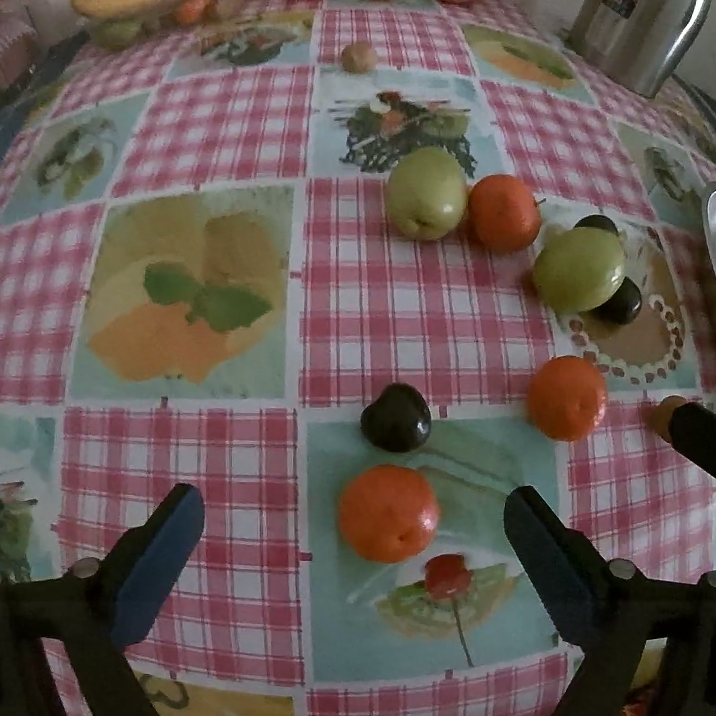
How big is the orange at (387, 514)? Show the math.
True size ≈ 3.6 cm
Opposite edges: (341, 534), (434, 494)
Apparent size = sqrt((434 - 341)^2 + (534 - 494)^2) = 101 px
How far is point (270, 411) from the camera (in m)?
0.161
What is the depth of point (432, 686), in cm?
12.7
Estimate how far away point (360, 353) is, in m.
0.169
